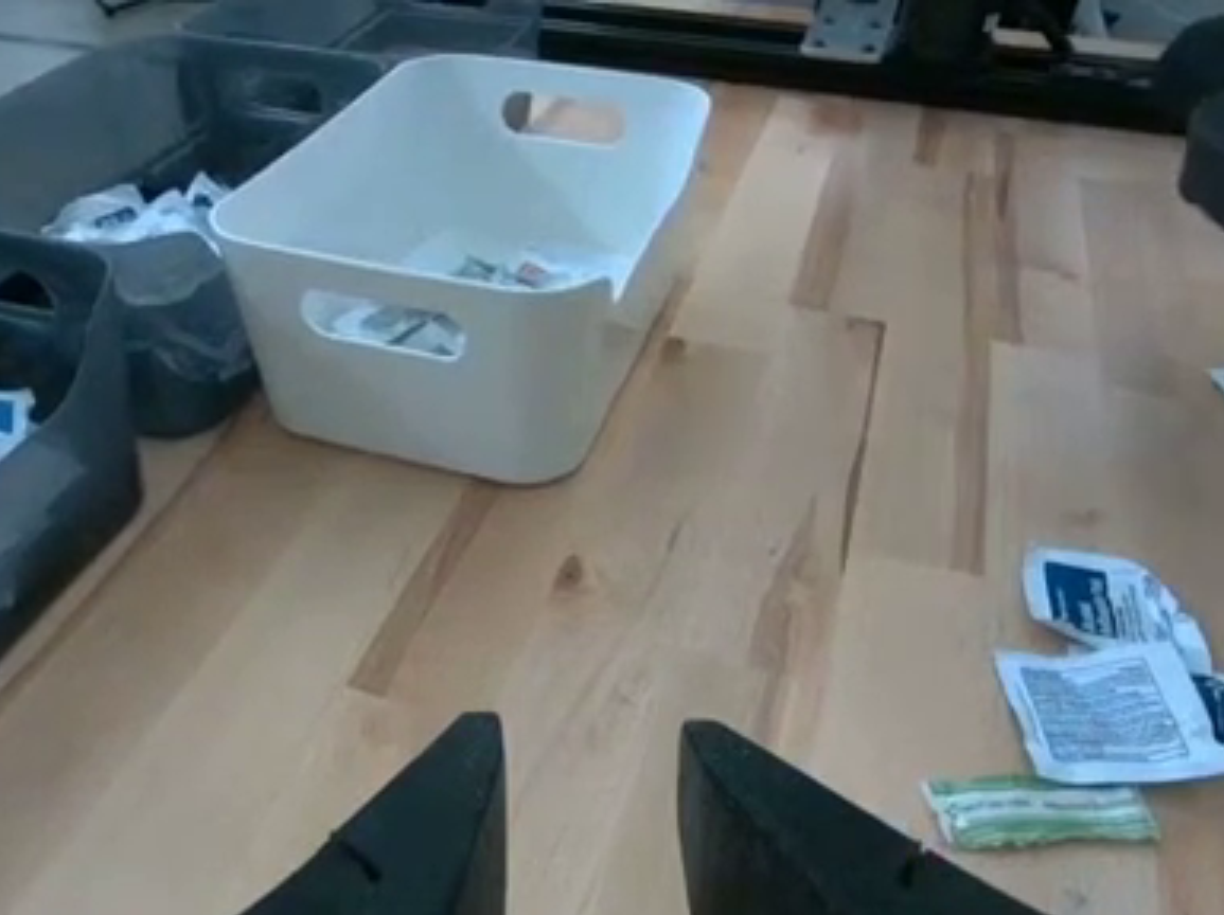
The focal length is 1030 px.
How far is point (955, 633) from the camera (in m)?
0.317
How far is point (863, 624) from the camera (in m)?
0.320
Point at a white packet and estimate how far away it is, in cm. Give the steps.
Location: (1111, 713)
Opposite edges: (1019, 721), (1206, 709)
Size in pixels = √((1206 − 1019)² + (721 − 709)²) = 187 px
Actual size ≈ 5.0 cm
Depth = focal length × actual size ÷ size in pixels = 1030 × 5.0 ÷ 187 = 27.5 cm
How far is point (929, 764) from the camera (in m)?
0.284
